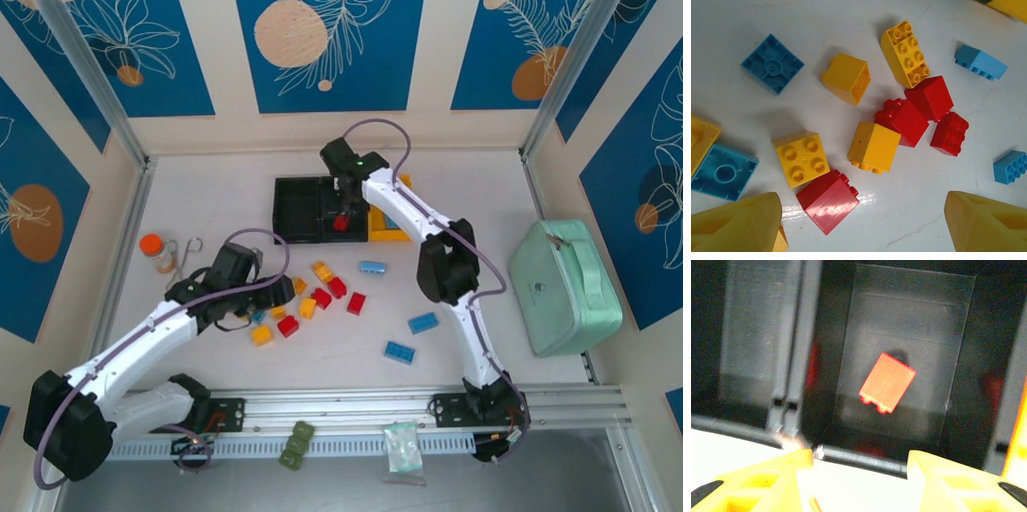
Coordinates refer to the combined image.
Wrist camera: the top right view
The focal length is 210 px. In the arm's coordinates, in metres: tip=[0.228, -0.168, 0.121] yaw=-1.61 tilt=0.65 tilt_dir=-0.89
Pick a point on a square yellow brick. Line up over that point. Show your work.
Square yellow brick: at (800, 157)
Going straight down, the gripper lands at: (818, 171)
Error right in the picture ≈ -0.011 m
Error up in the picture ≈ 0.011 m
Picture right, in the arm's axes = (cos(yaw), sin(yaw)) = (cos(-1.61), sin(-1.61)) = (-0.039, -0.999)
Picture up, in the arm's axes = (-sin(yaw), cos(yaw)) = (0.999, -0.039)
Move = error right × picture right + error up × picture up = -0.011 × (-0.039, -0.999) + 0.011 × (0.999, -0.039) = (0.011, 0.011) m
Goal = tip + move = (0.228, -0.168) + (0.011, 0.011) = (0.239, -0.157) m
Length of the move = √(0.011² + 0.011²) = 0.016 m
Lined up before the move (within 0.02 m)? 0.016 < 0.02, so yes
